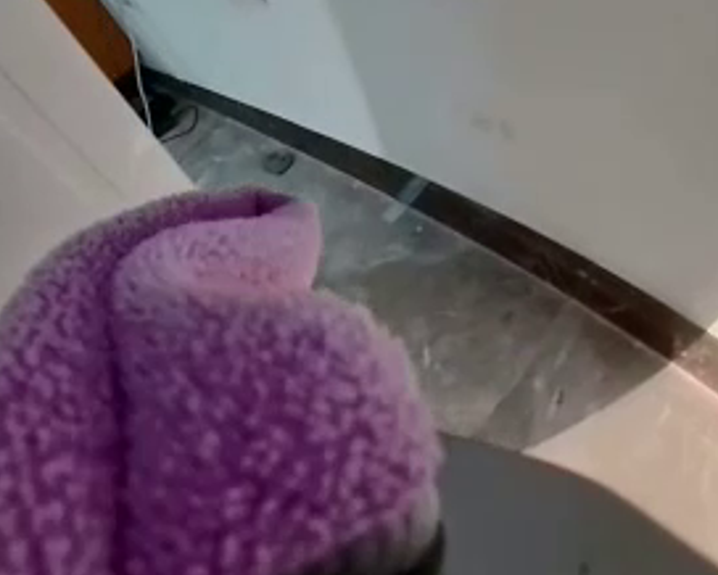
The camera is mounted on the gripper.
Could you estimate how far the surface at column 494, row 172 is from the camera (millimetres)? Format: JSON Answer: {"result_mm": 447}
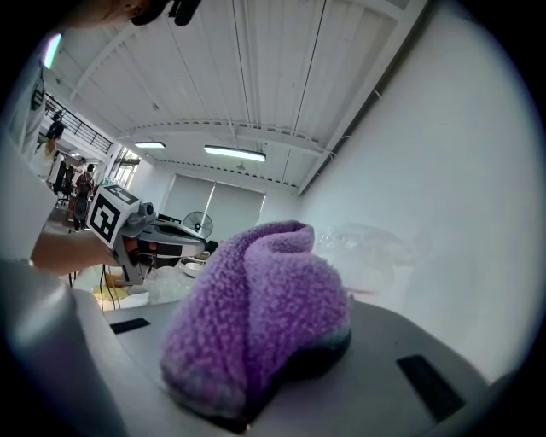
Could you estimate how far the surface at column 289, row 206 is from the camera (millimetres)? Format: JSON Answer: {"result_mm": 3758}
